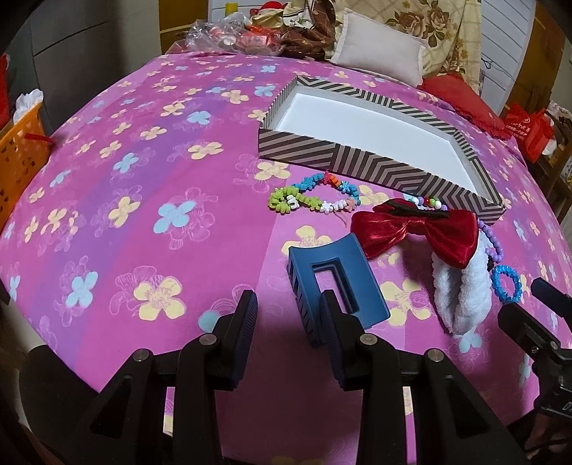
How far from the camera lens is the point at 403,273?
17.2 cm

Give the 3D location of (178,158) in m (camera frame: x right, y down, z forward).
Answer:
(-0.125, -0.086, 0.234)

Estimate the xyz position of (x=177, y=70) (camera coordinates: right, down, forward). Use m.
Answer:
(-0.305, -0.453, 0.463)

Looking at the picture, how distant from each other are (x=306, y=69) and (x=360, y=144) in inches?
15.91

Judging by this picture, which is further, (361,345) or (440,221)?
(440,221)

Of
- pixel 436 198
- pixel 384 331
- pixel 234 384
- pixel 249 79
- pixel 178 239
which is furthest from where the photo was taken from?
pixel 249 79

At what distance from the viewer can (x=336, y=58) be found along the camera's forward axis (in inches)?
28.28

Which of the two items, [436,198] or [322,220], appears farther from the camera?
[436,198]

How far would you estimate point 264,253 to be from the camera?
6.81 inches

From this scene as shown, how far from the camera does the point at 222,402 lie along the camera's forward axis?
108mm

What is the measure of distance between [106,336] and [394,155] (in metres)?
0.373

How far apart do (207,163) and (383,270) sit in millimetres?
205

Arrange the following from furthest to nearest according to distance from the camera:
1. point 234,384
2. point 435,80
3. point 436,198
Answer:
point 435,80
point 436,198
point 234,384

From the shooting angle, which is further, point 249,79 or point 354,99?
point 249,79

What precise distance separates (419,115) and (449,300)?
357 mm

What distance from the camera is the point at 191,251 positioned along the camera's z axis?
168 mm

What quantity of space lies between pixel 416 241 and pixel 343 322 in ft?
0.484

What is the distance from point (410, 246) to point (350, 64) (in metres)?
0.884

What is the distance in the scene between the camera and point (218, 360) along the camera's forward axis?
0.229 ft

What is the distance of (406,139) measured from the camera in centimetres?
31.0

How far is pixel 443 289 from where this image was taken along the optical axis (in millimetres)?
143

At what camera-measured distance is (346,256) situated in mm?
147

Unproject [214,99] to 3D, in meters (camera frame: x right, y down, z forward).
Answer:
(-0.120, -0.222, 0.322)
